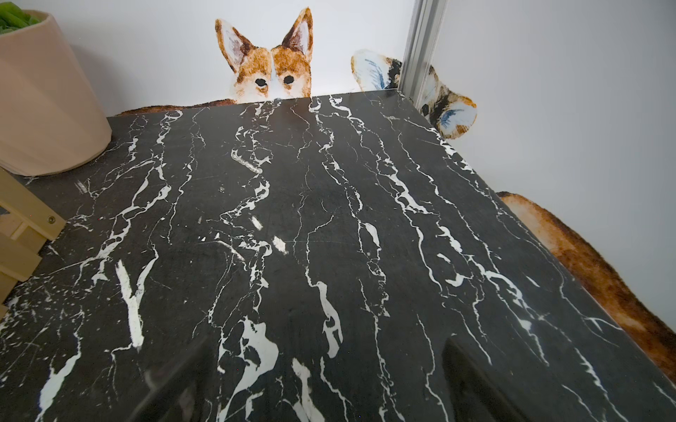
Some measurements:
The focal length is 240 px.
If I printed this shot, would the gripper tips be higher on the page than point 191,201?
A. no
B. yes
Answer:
A. no
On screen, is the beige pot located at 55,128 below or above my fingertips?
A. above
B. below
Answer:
A. above
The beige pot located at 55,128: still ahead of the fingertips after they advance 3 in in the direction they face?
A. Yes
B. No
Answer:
A. Yes
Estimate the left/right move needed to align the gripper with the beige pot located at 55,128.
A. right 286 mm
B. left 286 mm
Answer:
B. left 286 mm
